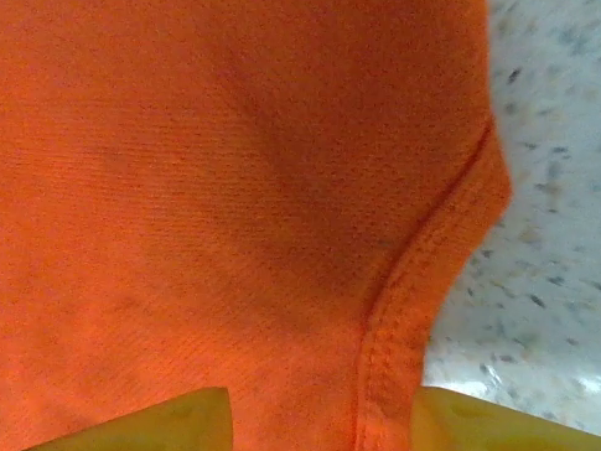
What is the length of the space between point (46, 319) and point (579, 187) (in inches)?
5.14

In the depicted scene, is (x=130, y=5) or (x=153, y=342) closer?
(x=130, y=5)

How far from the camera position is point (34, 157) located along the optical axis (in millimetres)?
117

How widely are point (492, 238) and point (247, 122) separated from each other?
0.05 meters

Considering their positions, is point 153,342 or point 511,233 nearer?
point 511,233

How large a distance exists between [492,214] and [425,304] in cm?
2.3

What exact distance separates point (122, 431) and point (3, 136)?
0.270 feet

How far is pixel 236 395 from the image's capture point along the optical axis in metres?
0.12

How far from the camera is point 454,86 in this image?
0.09 metres

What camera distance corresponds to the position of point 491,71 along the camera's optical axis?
0.09 meters

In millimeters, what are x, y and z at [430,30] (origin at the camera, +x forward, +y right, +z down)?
(86, 23, -35)

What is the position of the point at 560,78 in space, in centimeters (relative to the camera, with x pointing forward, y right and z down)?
(8.3, 4.5, -2.6)

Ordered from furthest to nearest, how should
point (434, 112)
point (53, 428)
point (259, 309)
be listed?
point (53, 428) > point (259, 309) > point (434, 112)

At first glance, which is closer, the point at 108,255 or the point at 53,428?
the point at 108,255

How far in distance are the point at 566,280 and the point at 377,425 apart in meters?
0.05

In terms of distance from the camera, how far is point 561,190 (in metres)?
0.09

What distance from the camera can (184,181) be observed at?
10.7 centimetres

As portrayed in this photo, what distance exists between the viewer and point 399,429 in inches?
4.33

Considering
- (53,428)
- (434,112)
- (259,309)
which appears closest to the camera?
(434,112)

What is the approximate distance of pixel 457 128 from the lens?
3.52 inches

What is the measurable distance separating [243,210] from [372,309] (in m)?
0.04

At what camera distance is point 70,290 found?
0.409 ft

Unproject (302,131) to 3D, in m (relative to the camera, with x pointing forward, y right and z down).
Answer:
(0.097, 0.001, -0.019)
